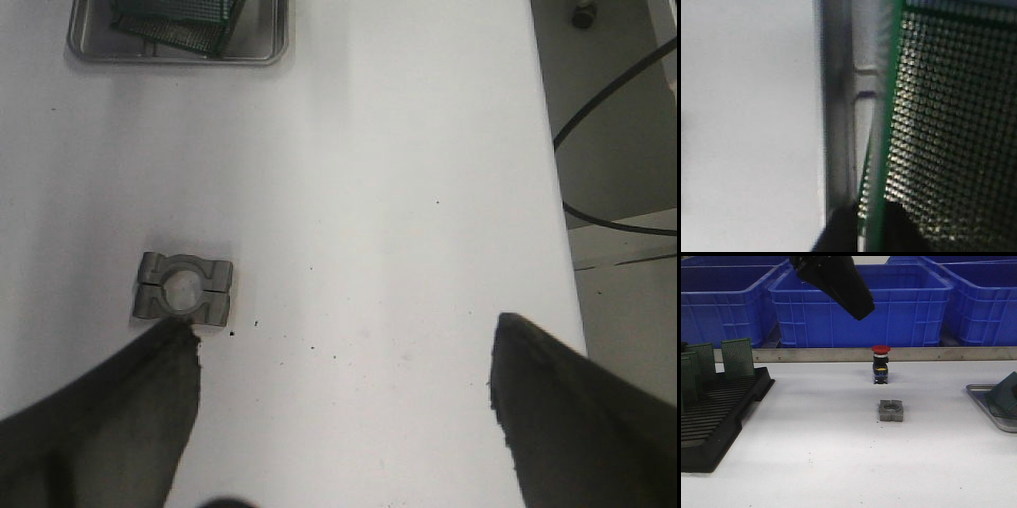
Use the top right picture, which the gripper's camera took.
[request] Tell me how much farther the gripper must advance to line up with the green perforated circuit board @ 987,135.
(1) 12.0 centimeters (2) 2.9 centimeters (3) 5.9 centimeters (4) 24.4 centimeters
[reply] (2)
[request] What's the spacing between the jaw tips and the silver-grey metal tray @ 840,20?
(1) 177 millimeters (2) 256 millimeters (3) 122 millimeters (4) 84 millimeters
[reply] (4)
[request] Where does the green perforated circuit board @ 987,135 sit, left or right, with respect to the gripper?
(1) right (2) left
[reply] (1)
